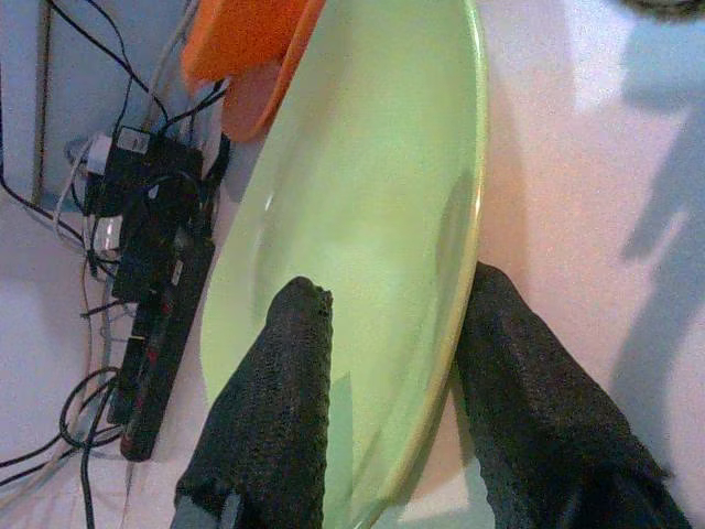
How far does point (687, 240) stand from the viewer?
0.08 meters

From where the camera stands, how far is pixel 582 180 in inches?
3.88

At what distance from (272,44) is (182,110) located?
326 mm

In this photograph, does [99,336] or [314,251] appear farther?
[99,336]

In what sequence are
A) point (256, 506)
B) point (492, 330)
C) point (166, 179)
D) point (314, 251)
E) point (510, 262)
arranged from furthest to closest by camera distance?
point (166, 179), point (314, 251), point (510, 262), point (492, 330), point (256, 506)

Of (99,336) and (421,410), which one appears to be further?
(99,336)

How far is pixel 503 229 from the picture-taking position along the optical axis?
113mm

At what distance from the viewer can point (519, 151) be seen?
114 millimetres

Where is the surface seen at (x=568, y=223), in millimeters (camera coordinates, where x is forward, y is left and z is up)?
(99, -48, 10)

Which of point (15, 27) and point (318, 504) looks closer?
point (318, 504)

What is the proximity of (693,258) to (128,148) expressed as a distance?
1.911 ft

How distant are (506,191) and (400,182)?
0.142 feet

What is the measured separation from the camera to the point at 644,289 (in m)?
0.08

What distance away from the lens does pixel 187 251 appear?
0.41 m

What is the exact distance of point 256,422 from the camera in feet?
0.21

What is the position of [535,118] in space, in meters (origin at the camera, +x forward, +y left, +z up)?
(0.111, -0.046, 0.038)

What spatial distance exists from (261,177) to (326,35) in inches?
3.42

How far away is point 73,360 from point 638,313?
2.140ft

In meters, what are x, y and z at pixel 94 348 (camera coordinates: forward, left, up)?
(0.589, 0.349, -0.107)

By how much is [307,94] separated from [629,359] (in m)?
0.19

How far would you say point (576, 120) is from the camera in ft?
0.33

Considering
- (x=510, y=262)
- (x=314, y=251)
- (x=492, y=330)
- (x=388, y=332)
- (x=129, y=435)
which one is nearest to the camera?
(x=492, y=330)

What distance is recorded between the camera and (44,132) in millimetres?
574
